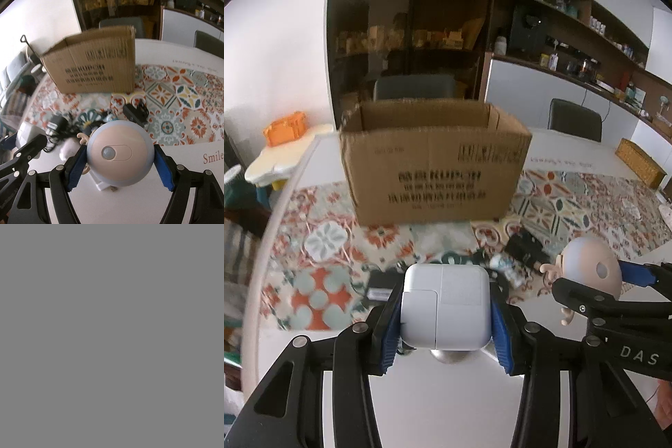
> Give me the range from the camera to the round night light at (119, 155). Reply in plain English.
Around 3.5 in.
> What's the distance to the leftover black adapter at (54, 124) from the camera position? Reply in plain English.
Somewhere near 9.1 in.
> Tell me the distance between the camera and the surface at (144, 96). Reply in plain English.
That's 10.6 in.
